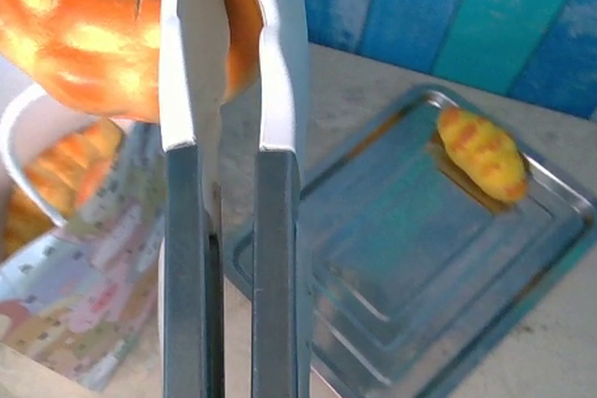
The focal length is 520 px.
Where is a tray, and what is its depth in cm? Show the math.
Location: (430, 270)
Endpoints: (325, 160), (504, 333)
Apparent size = sqrt((504 - 325)^2 + (333 - 160)^2) = 249 px
Physical size: about 25.9 cm
Depth = focal length * physical size / apparent size = 520 * 25.9 / 249 = 54.1 cm
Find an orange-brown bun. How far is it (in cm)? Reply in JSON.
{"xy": [83, 34], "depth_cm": 14.1}
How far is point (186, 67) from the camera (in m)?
0.099
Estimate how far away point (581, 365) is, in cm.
48.4
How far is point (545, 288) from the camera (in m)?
0.514
